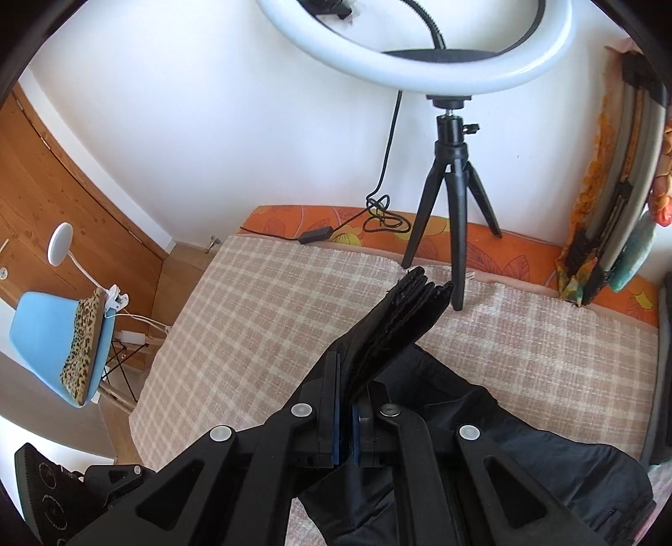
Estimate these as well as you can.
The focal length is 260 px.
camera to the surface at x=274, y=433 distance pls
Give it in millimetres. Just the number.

65

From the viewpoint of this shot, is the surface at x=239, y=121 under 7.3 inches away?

No.

